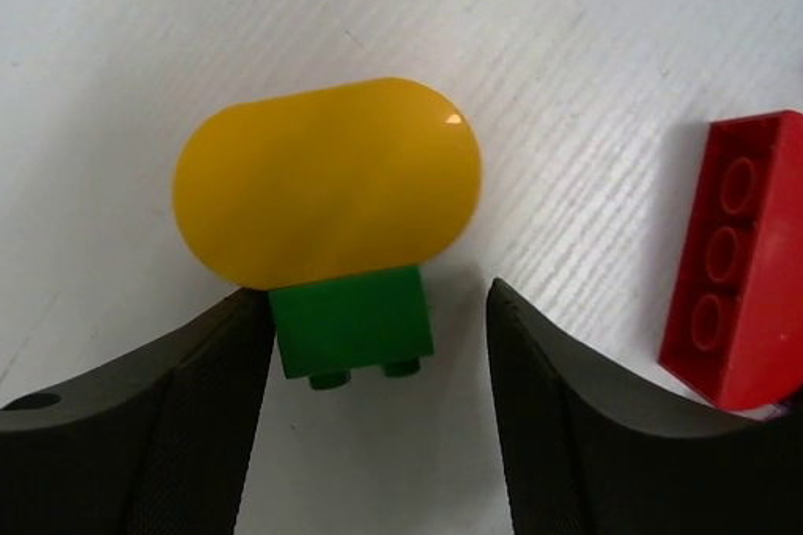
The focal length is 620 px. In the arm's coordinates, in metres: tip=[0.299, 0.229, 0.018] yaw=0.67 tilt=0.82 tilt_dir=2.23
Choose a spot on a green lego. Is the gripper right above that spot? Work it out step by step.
Green lego: at (345, 324)
Spot straight below the gripper: (377, 293)
Error right in the picture: about -0.005 m
Error up in the picture: about -0.002 m
Picture right, in the arm's axes = (cos(yaw), sin(yaw)) = (cos(0.67), sin(0.67)) = (0.784, 0.621)
Picture up, in the arm's axes = (-sin(yaw), cos(yaw)) = (-0.621, 0.784)
Move = error right * picture right + error up * picture up = -0.005 * (0.784, 0.621) + (-0.002) * (-0.621, 0.784) = (-0.003, -0.005) m
Goal = tip + move = (0.299, 0.229) + (-0.003, -0.005) = (0.296, 0.224) m
Distance to move = sqrt((-0.003)^2 + (-0.005)^2) = 0.006 m
Lined up (within 0.02 m)? 0.006 < 0.02, so yes
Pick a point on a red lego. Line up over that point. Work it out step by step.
Red lego: at (775, 203)
Spot straight below the gripper: (377, 293)
Error right in the picture: about 0.081 m
Error up in the picture: about 0.024 m
Picture right, in the arm's axes = (cos(yaw), sin(yaw)) = (cos(0.67), sin(0.67)) = (0.784, 0.621)
Picture up, in the arm's axes = (-sin(yaw), cos(yaw)) = (-0.621, 0.784)
Move = error right * picture right + error up * picture up = 0.081 * (0.784, 0.621) + 0.024 * (-0.621, 0.784) = (0.049, 0.069) m
Goal = tip + move = (0.299, 0.229) + (0.049, 0.069) = (0.348, 0.298) m
Distance to move = sqrt(0.049^2 + 0.069^2) = 0.085 m
Already lined up (within 0.02 m)? 0.085 >= 0.02, so no
